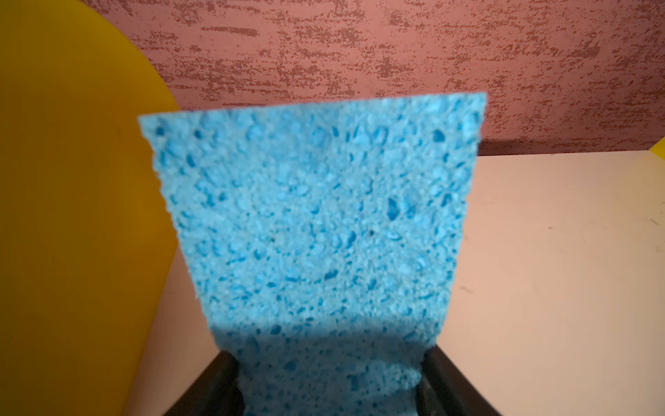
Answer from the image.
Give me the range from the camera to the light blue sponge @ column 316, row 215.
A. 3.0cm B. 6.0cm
B. 6.0cm
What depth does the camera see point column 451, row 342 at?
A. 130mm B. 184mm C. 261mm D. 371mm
A. 130mm
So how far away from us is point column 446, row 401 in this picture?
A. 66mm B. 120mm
A. 66mm
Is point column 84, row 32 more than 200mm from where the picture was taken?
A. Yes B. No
B. No
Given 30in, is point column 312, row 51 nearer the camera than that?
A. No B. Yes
B. Yes
